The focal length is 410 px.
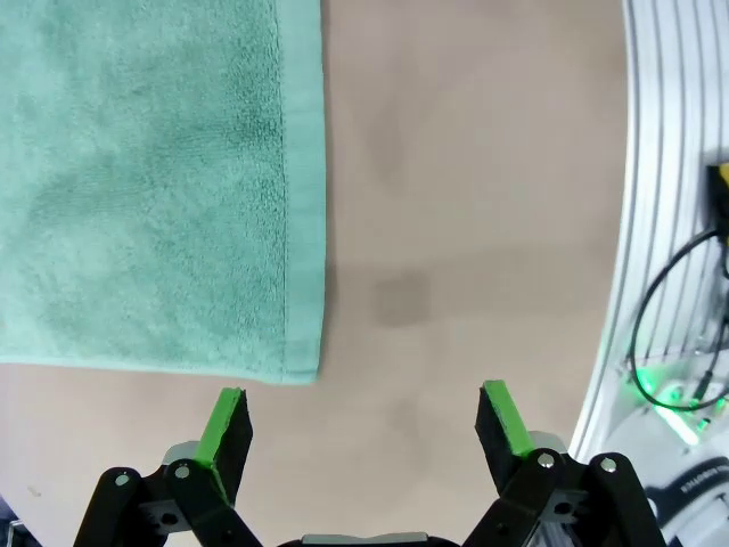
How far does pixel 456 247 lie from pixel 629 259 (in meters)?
0.257

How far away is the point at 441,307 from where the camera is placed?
201 millimetres

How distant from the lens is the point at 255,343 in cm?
21.0

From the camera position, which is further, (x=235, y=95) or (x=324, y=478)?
(x=324, y=478)

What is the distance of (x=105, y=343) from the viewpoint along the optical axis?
0.699 feet

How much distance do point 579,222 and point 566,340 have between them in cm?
6.6

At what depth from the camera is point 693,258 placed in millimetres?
333

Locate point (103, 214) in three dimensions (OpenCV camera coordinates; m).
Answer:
(-0.135, -0.034, 0.183)

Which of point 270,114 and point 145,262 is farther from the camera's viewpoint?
point 145,262

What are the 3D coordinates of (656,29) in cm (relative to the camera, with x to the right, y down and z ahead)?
(26.3, -22.6, 25.1)

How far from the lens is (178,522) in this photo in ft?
0.286

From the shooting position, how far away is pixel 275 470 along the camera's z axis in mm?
248

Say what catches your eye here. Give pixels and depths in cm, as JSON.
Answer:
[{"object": "ribbed metal rail", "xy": [668, 228], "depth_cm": 32.4}]

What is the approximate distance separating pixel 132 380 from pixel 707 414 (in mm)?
550

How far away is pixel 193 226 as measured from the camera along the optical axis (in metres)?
0.186

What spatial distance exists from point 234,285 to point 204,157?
2.51 inches

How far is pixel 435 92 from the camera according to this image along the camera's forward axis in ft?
0.534
